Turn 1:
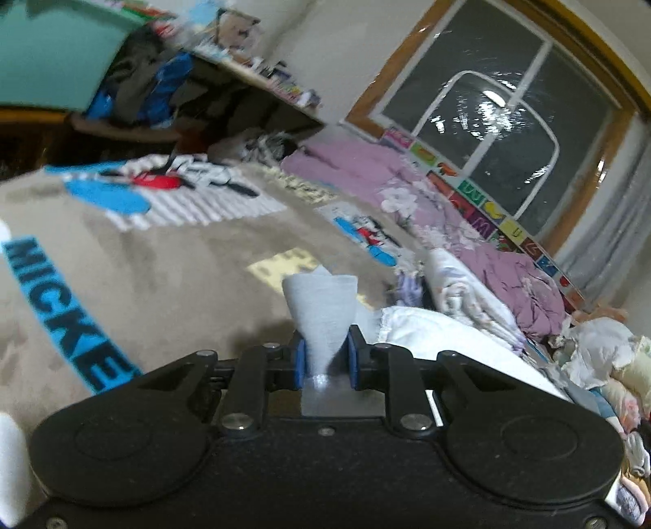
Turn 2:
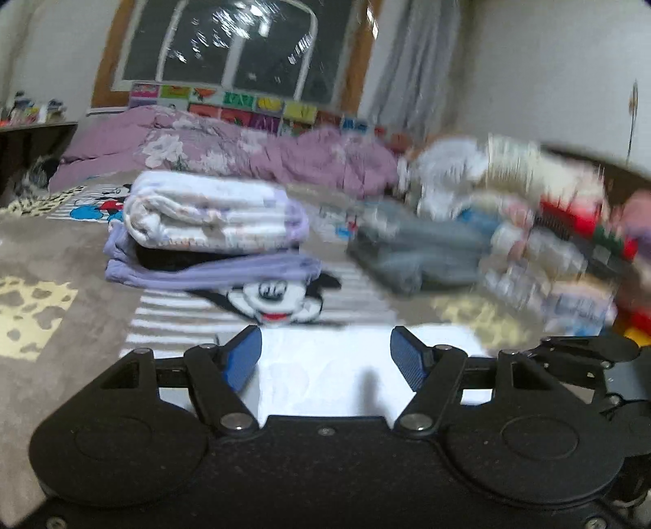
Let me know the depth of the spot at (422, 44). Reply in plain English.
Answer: 1.46 m.
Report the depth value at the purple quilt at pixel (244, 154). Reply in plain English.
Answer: Estimated at 1.18 m.
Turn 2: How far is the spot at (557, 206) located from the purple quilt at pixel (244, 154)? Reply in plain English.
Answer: The distance is about 1.13 m.
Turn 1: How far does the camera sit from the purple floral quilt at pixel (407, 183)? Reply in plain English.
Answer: 1.39 m or so.
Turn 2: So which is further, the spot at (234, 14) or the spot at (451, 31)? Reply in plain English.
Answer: The spot at (451, 31), it's more distant.
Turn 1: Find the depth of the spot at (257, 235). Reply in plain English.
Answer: Estimated at 0.38 m.
